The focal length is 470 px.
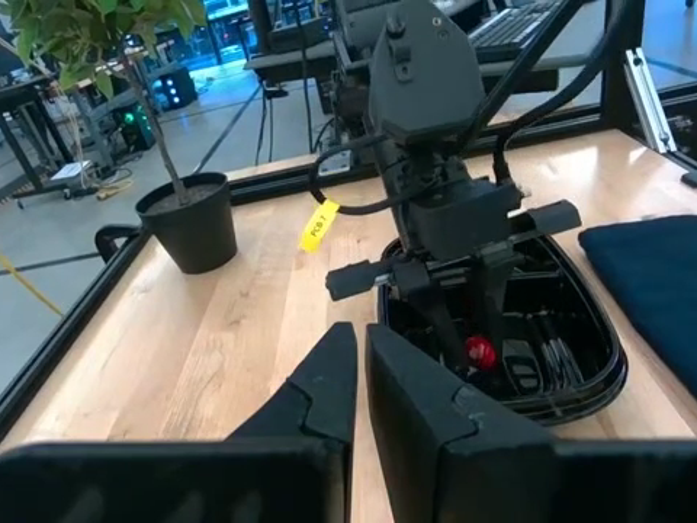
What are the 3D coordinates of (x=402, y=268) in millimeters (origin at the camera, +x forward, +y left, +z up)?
(331, -37, -5)

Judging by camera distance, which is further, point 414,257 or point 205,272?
point 205,272

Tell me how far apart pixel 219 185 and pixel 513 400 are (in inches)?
18.16

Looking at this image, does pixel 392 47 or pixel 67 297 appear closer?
pixel 392 47

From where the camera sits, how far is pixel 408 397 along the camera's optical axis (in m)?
0.073

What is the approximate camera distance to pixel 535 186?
0.608 meters

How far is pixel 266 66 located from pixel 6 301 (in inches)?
94.58

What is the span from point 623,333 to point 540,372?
0.079m

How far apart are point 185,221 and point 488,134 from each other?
1.575ft

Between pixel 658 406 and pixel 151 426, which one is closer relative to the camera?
pixel 658 406

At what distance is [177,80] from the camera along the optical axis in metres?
5.344

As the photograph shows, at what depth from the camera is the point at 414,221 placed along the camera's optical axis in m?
0.316

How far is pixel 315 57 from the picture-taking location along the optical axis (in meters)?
1.100

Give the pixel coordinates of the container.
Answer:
(585, 381)

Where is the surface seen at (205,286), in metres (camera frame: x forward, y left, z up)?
(0.568, 0.177, -0.031)

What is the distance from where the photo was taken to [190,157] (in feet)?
12.222

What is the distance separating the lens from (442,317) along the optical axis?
337 mm

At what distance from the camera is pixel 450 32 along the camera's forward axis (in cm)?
26.1
